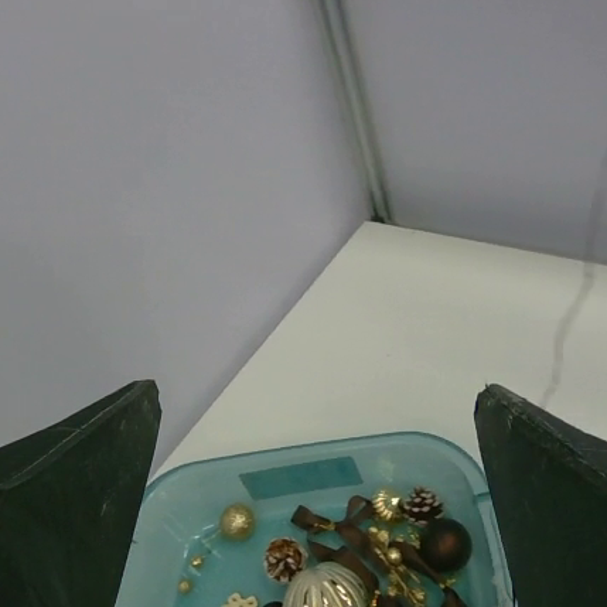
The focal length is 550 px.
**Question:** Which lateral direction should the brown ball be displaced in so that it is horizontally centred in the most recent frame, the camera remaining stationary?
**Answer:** left

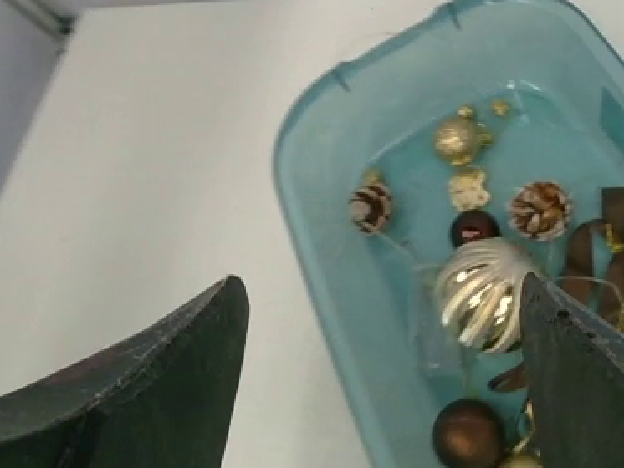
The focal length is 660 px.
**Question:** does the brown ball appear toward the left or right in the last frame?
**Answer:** right

